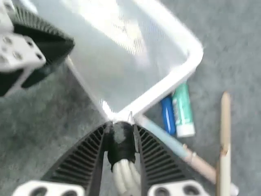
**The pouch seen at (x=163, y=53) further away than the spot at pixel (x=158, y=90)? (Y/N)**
Y

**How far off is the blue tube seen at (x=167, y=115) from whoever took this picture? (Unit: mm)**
217 mm

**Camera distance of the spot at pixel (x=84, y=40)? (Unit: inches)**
9.8 in

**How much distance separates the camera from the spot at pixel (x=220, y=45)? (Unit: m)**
0.262 m

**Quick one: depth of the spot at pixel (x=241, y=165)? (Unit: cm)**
22.0 cm

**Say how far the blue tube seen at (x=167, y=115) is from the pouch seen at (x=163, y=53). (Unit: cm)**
7.9 cm

